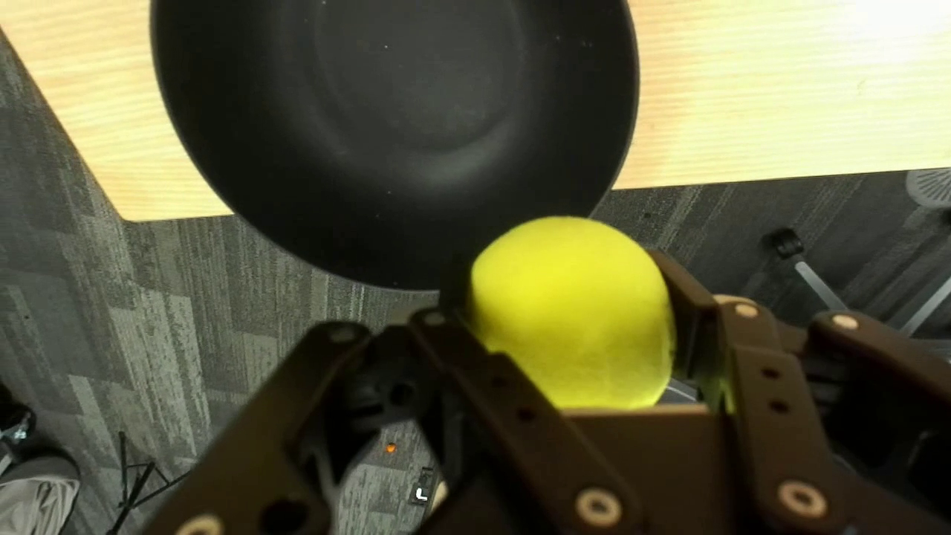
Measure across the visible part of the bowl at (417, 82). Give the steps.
Real size ≈ 16.9 cm
Opposite edges: (183, 145), (629, 145)
Size in pixels = 629 - 183 = 446 px
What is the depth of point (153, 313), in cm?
159.8
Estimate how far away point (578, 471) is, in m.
0.074
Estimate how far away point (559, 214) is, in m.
0.230
